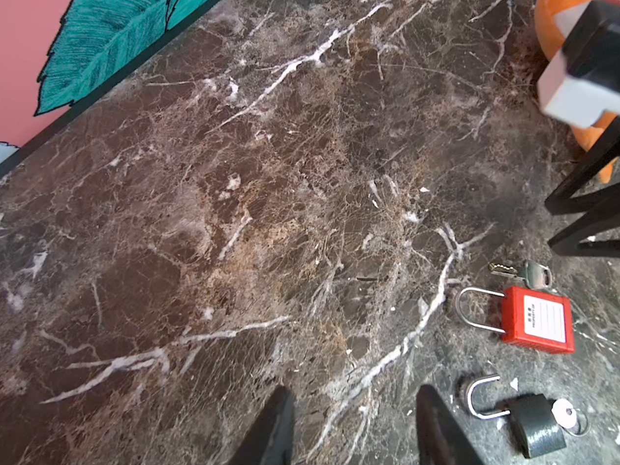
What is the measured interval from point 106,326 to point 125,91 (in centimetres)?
22.2

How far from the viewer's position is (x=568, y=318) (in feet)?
0.760

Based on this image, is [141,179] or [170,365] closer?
[170,365]

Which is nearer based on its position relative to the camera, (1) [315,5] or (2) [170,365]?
(2) [170,365]

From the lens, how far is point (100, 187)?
1.043 feet

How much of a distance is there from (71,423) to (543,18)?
526mm

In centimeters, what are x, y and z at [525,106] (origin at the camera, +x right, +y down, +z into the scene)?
(23.9, -13.1, 33.3)

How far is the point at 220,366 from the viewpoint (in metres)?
0.256

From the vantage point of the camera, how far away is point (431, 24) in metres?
0.386

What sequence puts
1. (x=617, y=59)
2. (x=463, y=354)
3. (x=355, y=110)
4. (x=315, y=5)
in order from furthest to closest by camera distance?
(x=315, y=5), (x=355, y=110), (x=463, y=354), (x=617, y=59)

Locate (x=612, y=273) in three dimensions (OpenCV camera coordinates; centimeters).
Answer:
(26.6, 3.4, 26.1)

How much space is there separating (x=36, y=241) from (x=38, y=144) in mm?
99

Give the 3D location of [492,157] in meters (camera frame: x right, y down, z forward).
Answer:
(0.185, -0.071, 0.311)

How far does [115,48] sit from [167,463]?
15.21 inches

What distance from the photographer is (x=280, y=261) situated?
11.15 inches

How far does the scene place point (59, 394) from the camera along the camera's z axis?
0.257 metres

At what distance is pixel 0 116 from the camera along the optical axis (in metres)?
0.340

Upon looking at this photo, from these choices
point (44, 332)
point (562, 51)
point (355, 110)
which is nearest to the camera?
point (562, 51)

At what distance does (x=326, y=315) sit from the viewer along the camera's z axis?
26.5cm

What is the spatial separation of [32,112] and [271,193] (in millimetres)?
256

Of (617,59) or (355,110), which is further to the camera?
(355,110)

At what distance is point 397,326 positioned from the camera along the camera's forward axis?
0.258 m

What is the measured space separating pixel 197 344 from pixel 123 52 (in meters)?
0.329
